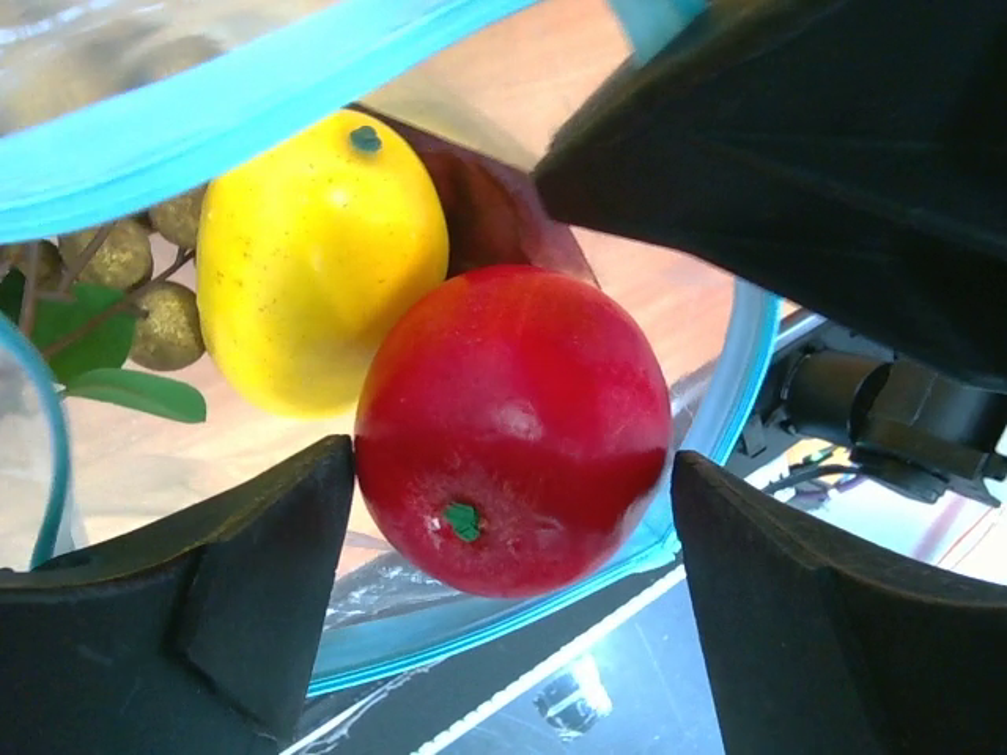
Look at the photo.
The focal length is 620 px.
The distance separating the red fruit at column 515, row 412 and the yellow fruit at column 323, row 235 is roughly sixty-nine millimetres.
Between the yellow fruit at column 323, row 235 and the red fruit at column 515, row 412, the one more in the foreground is the red fruit.
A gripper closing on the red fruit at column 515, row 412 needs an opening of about sixty-eight millimetres.
